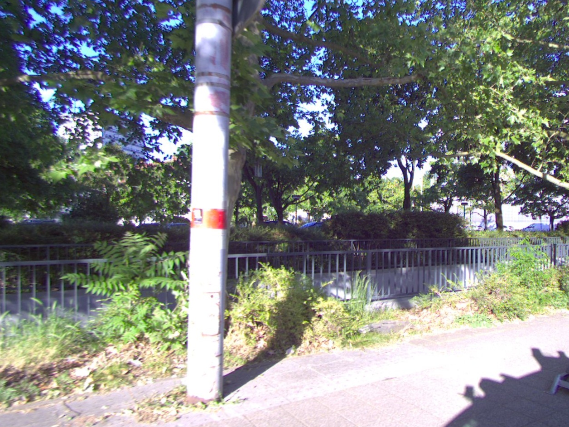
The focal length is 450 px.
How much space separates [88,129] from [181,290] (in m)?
4.03

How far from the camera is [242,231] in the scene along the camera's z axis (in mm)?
13162

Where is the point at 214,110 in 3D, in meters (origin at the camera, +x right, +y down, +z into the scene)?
(-0.67, -0.96, 4.53)

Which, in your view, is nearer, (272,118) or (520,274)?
(272,118)

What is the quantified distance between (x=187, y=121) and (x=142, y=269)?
6.09 ft

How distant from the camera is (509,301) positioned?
638cm

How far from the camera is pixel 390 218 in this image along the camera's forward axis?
51.3 feet

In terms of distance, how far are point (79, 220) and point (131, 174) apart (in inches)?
102

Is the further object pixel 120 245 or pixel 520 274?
pixel 520 274

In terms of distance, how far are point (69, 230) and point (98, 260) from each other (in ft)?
21.1

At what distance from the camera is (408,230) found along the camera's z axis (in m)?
15.5

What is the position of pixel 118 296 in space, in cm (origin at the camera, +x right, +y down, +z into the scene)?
(-152, 74, 433)

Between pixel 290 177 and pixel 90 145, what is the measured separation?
1018 inches

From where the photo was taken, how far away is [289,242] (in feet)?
42.1

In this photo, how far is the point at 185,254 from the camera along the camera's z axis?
11.6 m

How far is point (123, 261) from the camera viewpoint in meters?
4.67

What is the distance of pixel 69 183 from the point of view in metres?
11.9

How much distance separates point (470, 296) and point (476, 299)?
6.4 inches

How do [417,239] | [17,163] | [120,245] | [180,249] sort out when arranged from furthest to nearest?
[17,163] → [417,239] → [180,249] → [120,245]

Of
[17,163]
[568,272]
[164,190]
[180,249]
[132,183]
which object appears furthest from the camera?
[164,190]

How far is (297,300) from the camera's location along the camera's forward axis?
11.8m

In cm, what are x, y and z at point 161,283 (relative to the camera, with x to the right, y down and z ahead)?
(-114, 64, 437)

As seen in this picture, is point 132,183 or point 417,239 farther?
point 417,239
